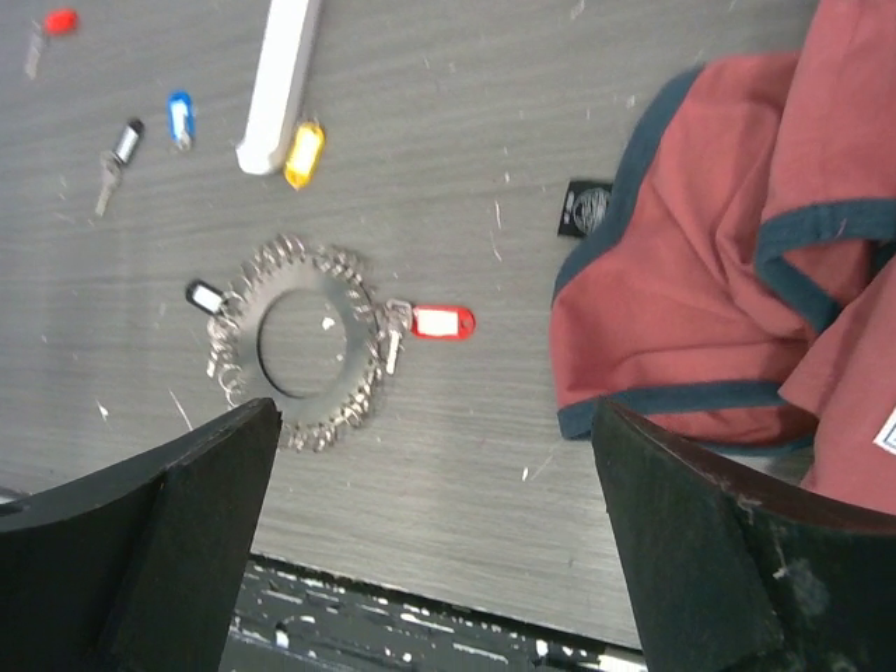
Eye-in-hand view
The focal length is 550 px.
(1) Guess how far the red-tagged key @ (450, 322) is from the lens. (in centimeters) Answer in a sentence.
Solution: I'd say 37.7 cm.
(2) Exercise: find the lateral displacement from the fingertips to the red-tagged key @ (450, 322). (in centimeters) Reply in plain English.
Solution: 0.9 cm to the right to line up with the red-tagged key @ (450, 322).
